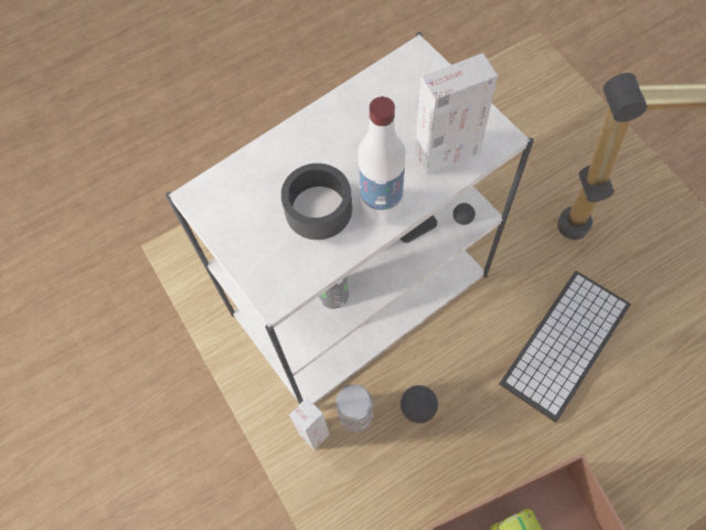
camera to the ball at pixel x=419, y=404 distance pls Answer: Around 4.4 feet.
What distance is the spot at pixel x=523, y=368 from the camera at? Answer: 4.7 feet or so.
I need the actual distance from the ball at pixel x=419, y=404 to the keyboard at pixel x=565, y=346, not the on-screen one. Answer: That's roughly 1.1 feet.
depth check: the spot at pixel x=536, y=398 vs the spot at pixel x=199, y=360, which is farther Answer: Looks like the spot at pixel x=199, y=360.
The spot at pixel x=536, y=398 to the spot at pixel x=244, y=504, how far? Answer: approx 3.4 feet
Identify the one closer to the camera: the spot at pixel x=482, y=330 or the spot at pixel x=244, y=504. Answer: That's the spot at pixel x=482, y=330.
